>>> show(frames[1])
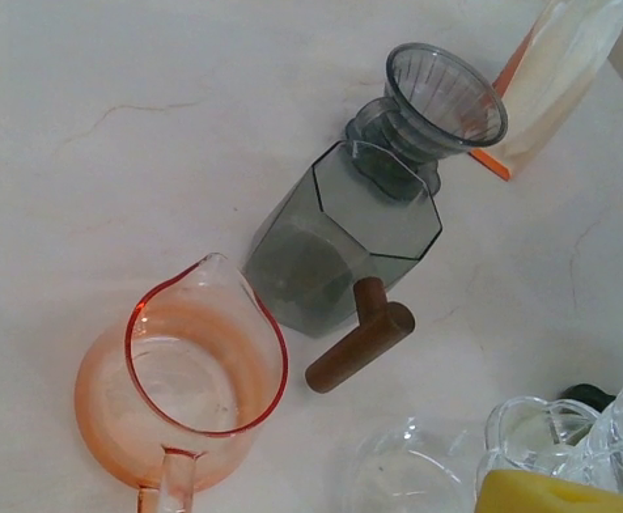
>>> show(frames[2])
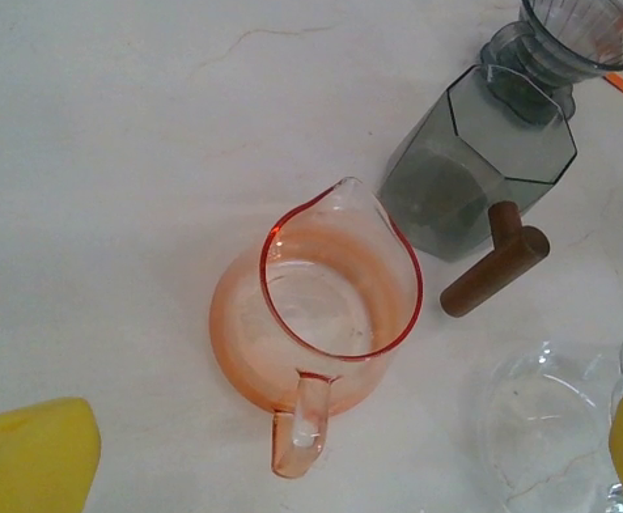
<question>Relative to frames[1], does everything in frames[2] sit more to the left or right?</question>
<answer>right</answer>
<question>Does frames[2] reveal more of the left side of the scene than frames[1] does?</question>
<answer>yes</answer>
